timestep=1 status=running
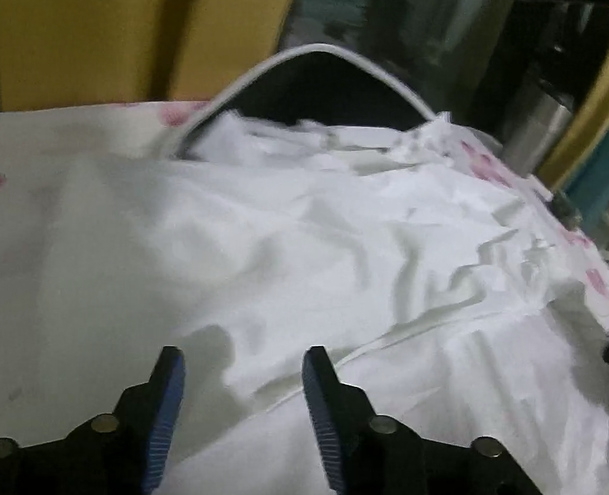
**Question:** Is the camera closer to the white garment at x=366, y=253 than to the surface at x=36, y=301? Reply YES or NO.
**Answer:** NO

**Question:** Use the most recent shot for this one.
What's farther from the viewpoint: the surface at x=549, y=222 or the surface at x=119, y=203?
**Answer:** The surface at x=549, y=222

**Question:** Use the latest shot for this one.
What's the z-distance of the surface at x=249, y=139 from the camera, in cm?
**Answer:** Approx. 22.6 cm

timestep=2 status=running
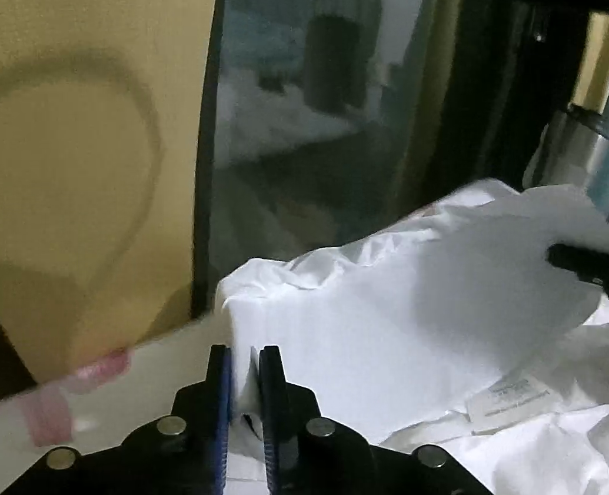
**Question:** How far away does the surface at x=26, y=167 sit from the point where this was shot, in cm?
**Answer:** Approx. 9.4 cm

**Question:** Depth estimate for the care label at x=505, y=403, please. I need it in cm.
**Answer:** Approx. 16.8 cm

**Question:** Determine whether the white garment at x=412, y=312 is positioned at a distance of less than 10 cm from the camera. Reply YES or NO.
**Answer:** NO

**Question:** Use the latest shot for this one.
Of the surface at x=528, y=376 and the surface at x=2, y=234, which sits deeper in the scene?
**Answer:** The surface at x=528, y=376

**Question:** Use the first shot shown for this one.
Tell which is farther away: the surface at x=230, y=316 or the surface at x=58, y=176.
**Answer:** The surface at x=58, y=176

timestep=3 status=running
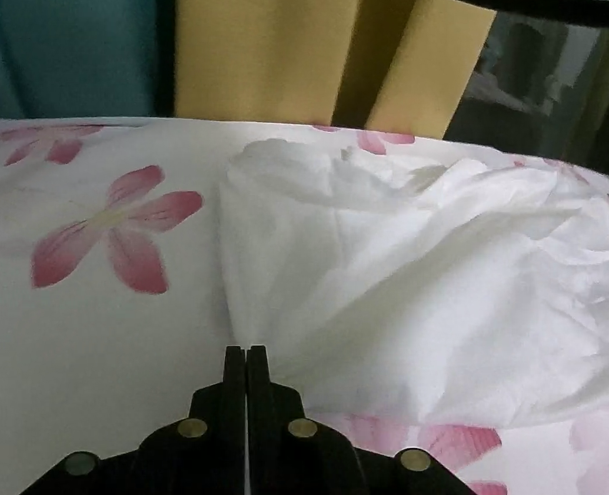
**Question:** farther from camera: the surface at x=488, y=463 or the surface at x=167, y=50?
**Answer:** The surface at x=167, y=50

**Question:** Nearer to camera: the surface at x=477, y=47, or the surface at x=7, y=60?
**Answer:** The surface at x=7, y=60

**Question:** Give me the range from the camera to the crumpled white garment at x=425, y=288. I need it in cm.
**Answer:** Approx. 16.8 cm

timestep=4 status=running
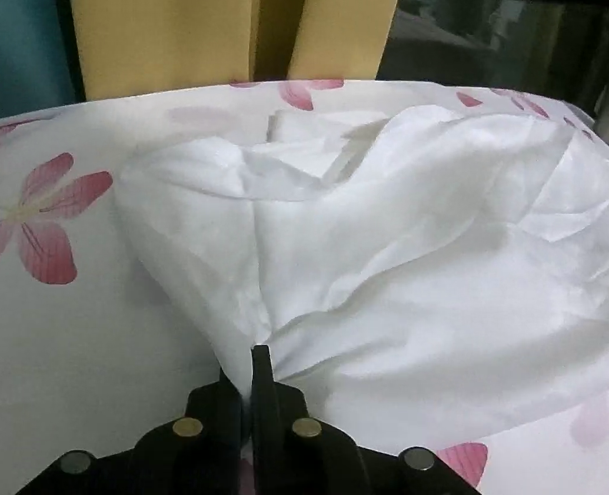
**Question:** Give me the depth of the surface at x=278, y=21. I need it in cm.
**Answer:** Approx. 26.4 cm

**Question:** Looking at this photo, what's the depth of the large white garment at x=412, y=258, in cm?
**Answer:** Approx. 17.0 cm

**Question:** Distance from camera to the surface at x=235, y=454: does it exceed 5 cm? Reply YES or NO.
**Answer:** YES

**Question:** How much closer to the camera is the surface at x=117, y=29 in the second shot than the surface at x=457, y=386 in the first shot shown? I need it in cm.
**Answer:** 9.5 cm

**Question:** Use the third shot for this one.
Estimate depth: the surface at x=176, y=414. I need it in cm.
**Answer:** Approx. 12.0 cm

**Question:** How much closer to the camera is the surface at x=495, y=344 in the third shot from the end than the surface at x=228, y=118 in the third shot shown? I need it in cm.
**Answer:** 8.8 cm

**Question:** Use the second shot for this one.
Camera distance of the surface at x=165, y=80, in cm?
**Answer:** Approx. 11.7 cm

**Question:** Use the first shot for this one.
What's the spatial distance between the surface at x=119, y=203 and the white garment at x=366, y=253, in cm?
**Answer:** Approx. 15.4 cm

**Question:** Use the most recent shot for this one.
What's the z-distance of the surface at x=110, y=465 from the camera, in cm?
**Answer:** Approx. 6.1 cm

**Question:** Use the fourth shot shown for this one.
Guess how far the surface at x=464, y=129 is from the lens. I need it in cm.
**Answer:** Approx. 24.0 cm

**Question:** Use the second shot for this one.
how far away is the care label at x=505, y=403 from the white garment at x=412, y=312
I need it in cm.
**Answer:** Approx. 8.0 cm

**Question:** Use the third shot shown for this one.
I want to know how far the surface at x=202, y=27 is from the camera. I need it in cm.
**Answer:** Approx. 21.9 cm

